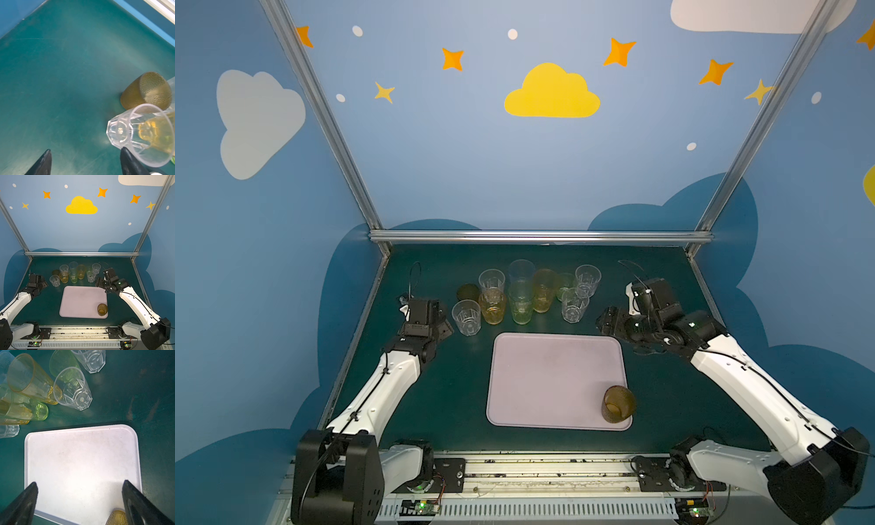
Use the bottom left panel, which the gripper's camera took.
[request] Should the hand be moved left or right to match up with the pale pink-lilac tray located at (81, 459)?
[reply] Confirmed: right.
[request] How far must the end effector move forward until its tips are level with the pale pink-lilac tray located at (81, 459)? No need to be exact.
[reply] Close to 17 cm.
